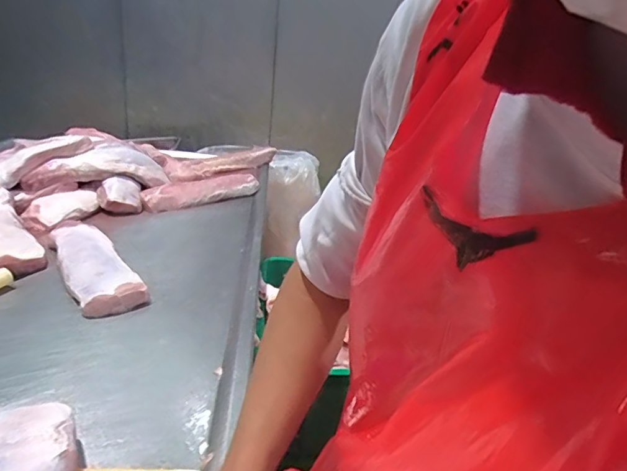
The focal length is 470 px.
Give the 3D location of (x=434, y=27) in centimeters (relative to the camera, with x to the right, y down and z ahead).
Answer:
(6.9, -11.9, 26.7)

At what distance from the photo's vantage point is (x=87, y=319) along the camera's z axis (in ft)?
3.025

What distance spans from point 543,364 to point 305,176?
2319 millimetres

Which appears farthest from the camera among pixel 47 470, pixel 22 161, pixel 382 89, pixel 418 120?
pixel 22 161

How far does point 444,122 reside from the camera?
0.243 metres

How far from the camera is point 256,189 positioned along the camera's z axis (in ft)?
5.914

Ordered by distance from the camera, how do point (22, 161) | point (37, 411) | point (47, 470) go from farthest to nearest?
point (22, 161) > point (37, 411) > point (47, 470)

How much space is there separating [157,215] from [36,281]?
0.494m

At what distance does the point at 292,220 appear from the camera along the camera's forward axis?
8.413 ft

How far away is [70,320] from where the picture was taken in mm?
916

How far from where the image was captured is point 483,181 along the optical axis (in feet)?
0.693

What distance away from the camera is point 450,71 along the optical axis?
0.247m

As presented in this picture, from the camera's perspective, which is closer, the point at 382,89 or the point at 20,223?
the point at 382,89

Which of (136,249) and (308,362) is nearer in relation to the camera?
(308,362)

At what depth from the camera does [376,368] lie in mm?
305

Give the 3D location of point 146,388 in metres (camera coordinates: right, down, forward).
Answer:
(-0.271, 0.247, 0.756)

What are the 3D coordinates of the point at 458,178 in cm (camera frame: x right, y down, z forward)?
(7.0, -2.7, 22.4)

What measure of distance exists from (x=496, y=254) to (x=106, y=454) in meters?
0.626

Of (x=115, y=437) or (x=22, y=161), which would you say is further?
(x=22, y=161)

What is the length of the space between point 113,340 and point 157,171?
2.990 feet

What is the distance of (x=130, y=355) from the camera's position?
823 millimetres

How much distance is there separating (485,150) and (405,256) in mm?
71

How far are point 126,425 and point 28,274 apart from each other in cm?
57.4
